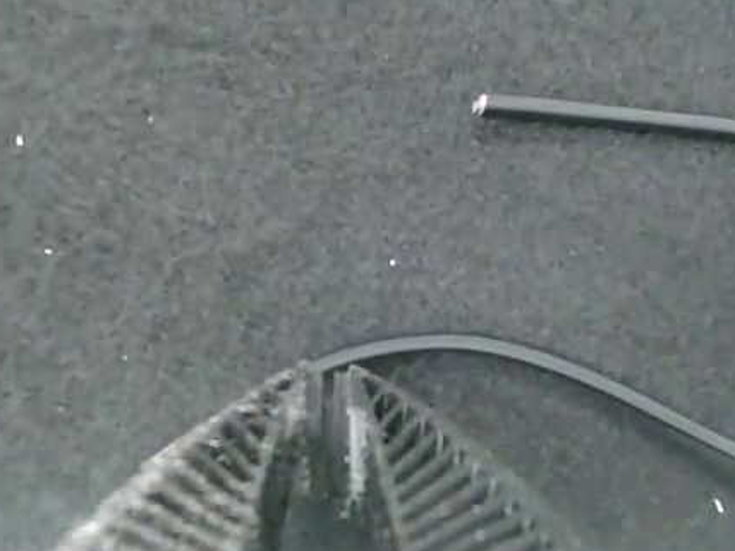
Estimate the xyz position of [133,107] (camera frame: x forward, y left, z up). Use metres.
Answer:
(0.134, 0.040, 0.029)

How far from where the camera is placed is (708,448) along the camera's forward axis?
0.484 feet

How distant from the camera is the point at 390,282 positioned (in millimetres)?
140

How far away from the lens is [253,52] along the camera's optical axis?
0.452 feet

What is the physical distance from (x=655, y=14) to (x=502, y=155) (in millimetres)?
41

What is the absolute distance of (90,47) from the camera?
0.134 meters

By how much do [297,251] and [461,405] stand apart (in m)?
0.041

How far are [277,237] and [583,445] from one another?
0.068 m

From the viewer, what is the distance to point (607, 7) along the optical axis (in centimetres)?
14.8

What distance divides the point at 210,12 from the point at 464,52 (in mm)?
46

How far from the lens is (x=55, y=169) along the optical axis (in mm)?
132

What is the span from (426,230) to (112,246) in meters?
0.055

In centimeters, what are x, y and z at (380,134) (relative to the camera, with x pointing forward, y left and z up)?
(14.0, -0.2, 2.5)

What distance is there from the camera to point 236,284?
0.445 ft

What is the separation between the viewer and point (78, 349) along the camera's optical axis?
0.131m

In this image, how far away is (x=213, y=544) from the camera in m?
0.091

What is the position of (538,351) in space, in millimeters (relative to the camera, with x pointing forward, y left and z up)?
(142, -31, -14)

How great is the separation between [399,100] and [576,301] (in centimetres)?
4.9
